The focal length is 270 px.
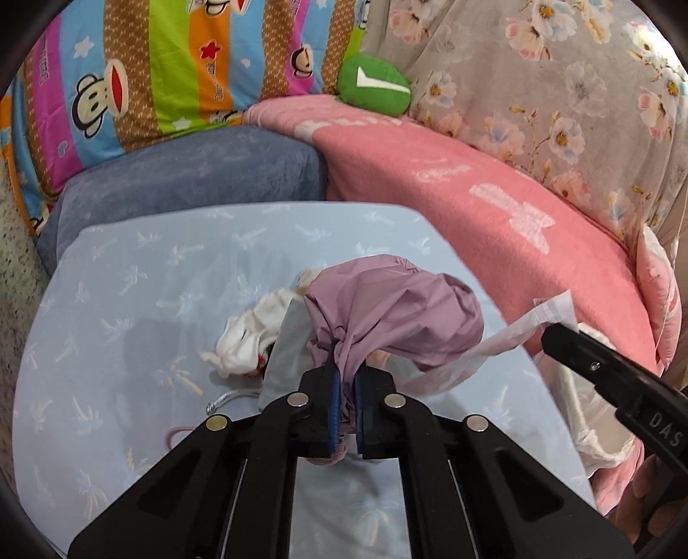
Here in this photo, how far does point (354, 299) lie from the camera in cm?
12.9

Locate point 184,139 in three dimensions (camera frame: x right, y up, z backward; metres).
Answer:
(-0.521, 0.445, -0.625)

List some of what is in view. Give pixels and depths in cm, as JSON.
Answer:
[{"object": "green plush", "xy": [372, 84], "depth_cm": 92.6}, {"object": "mauve drawstring pouch", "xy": [396, 310], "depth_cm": 12.1}, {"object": "crumpled white tissue", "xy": [254, 336], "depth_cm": 19.8}, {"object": "light blue tablecloth", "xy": [172, 275], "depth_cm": 26.5}, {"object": "grey-blue cushion", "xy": [194, 172], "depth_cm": 47.4}]

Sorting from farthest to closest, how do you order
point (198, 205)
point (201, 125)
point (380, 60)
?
1. point (380, 60)
2. point (201, 125)
3. point (198, 205)

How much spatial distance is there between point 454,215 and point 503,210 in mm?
126

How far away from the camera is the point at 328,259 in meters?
0.333

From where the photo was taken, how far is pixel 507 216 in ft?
1.507

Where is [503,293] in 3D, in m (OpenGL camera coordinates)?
(0.295, -0.024, -0.449)

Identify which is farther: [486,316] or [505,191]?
[505,191]

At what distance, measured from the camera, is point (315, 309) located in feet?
0.443

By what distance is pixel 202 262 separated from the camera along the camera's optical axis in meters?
0.289

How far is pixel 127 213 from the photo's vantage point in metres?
0.351

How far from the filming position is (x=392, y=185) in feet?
1.777

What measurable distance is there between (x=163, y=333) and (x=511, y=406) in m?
0.373

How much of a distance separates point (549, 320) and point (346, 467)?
17.5 cm

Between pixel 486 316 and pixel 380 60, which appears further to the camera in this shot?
pixel 380 60

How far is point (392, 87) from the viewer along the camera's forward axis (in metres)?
0.949

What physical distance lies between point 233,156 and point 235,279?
45.0cm
